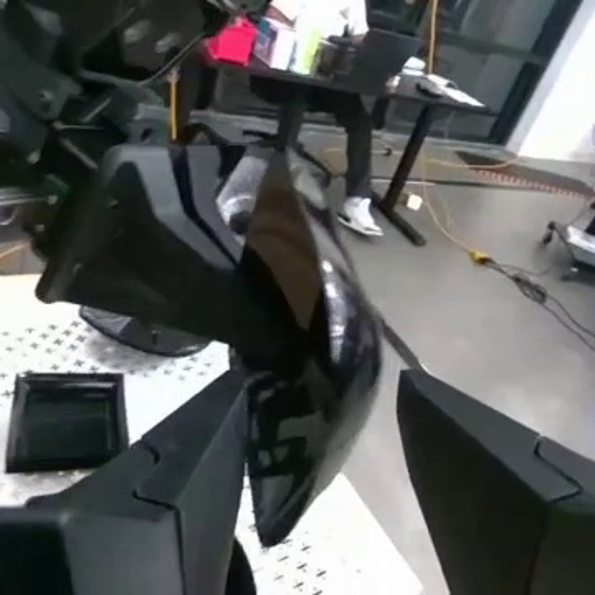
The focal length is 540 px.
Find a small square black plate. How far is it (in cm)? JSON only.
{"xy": [68, 435], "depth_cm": 29.5}
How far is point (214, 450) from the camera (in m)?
0.074
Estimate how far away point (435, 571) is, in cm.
142.9
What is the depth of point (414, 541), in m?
1.489
